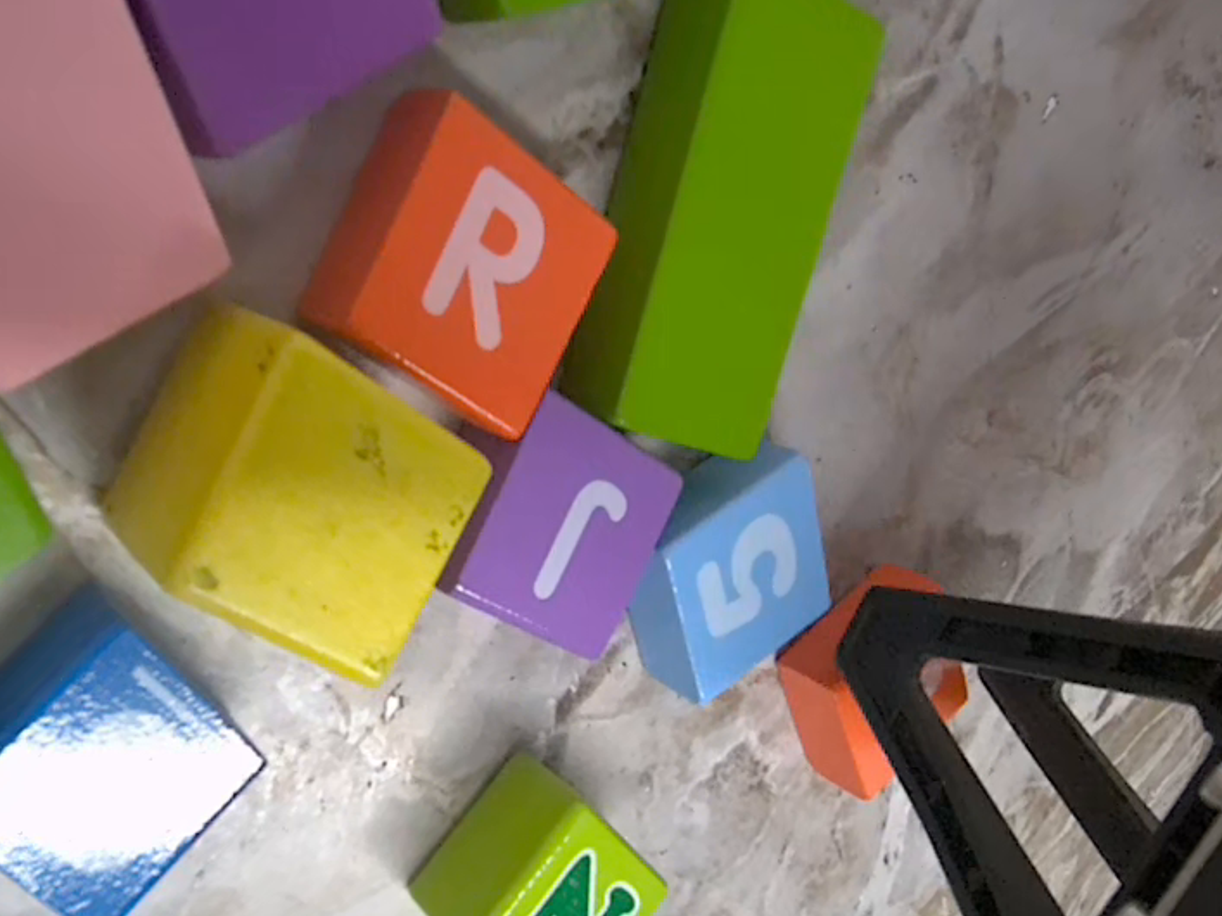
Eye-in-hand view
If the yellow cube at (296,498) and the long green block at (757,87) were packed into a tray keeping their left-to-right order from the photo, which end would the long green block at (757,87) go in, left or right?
Right.

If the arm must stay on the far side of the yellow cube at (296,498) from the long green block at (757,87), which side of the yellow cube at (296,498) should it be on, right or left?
Left.

